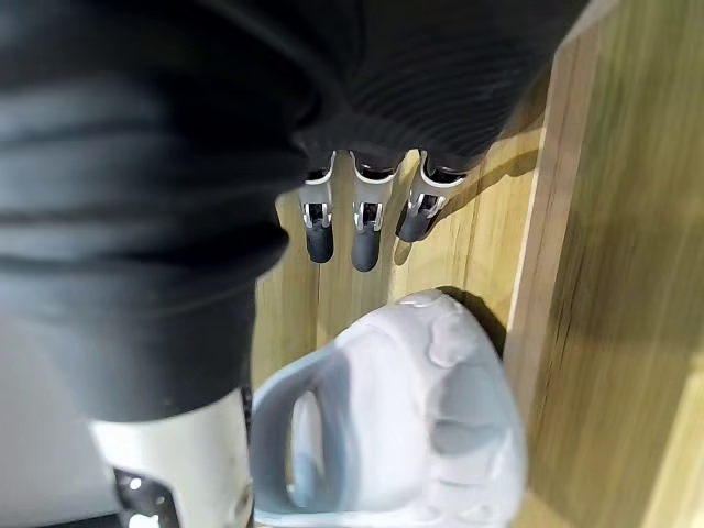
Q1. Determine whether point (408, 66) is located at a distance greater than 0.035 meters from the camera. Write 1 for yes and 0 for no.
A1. 1

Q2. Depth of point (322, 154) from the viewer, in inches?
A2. 3.5 inches

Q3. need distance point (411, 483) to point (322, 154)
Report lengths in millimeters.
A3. 107 millimeters

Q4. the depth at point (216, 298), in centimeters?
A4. 5.2 centimeters

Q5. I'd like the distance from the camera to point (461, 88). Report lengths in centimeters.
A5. 6.4 centimeters

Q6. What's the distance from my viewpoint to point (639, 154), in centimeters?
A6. 17.0 centimeters

